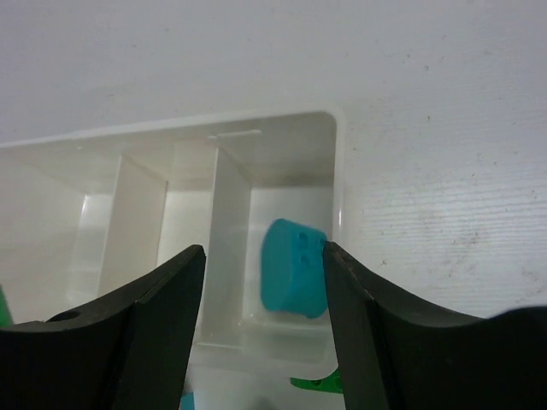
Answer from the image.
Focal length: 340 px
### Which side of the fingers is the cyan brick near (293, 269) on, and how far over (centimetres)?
right by 1.8

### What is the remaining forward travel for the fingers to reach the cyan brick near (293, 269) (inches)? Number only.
1.2

